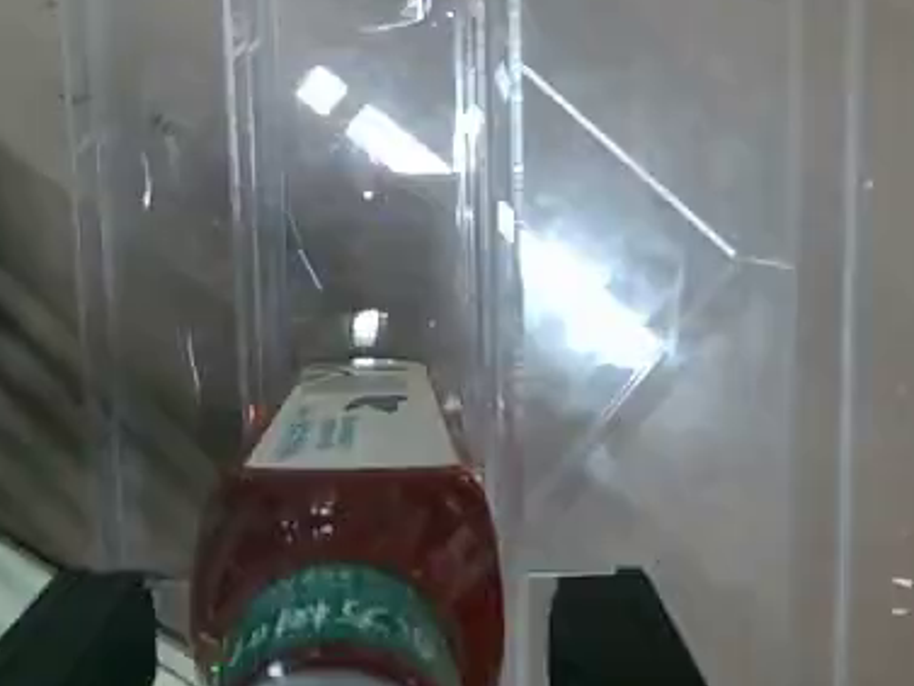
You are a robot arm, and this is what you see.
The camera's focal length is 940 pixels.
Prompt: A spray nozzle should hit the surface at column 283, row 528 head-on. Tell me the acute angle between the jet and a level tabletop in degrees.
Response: About 34°

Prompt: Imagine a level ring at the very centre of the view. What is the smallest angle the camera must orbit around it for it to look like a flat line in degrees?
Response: About 81°

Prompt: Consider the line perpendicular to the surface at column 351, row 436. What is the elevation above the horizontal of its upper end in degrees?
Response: About 3°

